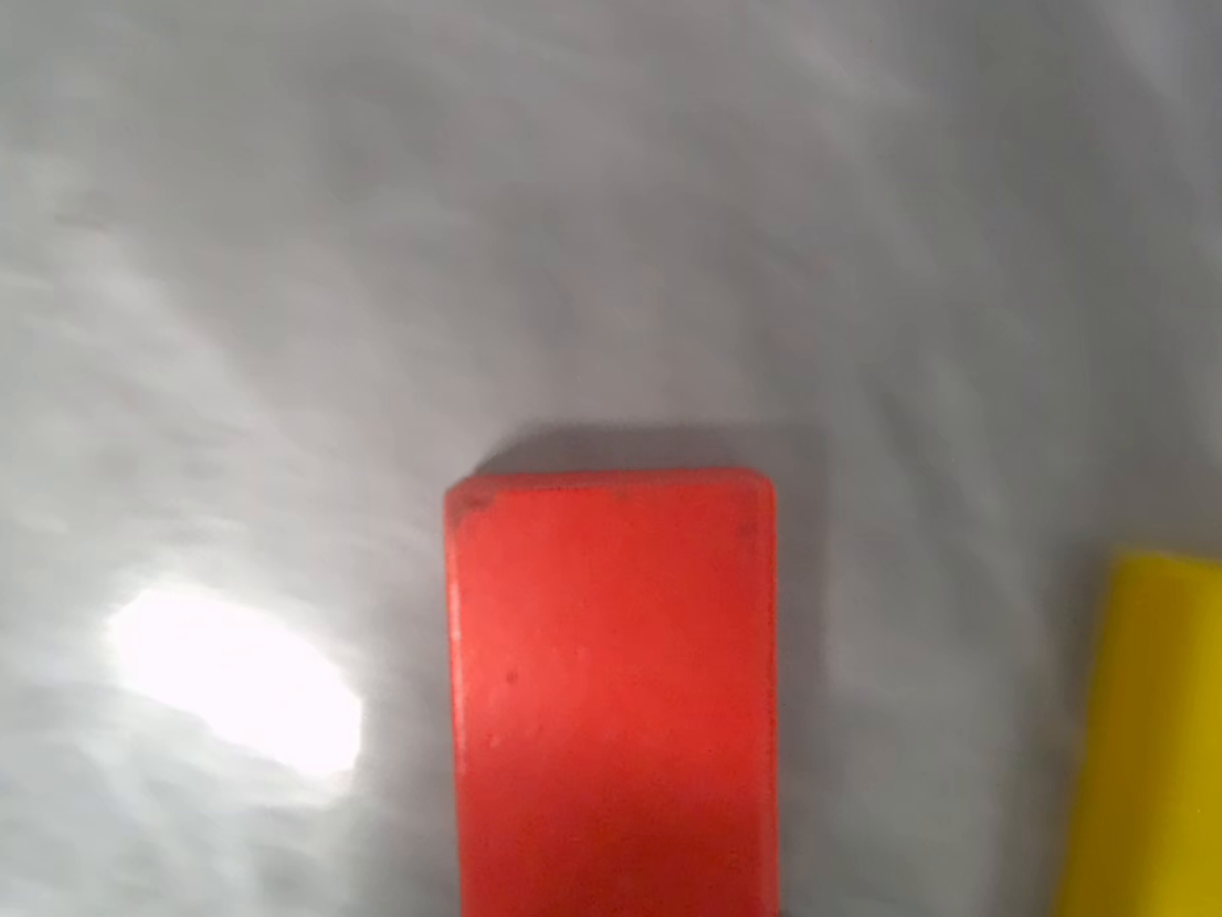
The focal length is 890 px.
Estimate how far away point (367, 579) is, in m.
0.092
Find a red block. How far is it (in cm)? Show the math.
Location: (599, 883)
Edges: (458, 817), (775, 808)
Apparent size = √((775 - 458)² + (817 - 808)²) = 317 px
Actual size ≈ 2.8 cm
Distance = focal length · actual size / apparent size = 890 · 2.8 / 317 = 7.9 cm
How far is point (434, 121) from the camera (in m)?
0.087
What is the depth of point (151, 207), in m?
0.087
